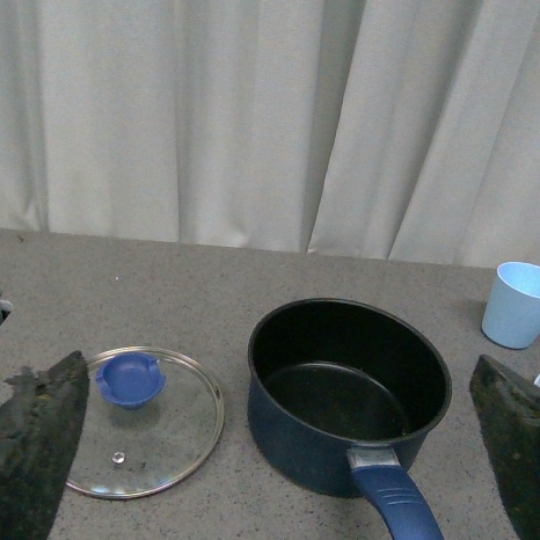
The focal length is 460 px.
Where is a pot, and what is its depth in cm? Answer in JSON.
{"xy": [351, 387], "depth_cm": 47.4}
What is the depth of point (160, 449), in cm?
40.3
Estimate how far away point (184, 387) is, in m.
0.46
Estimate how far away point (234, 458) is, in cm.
40.2
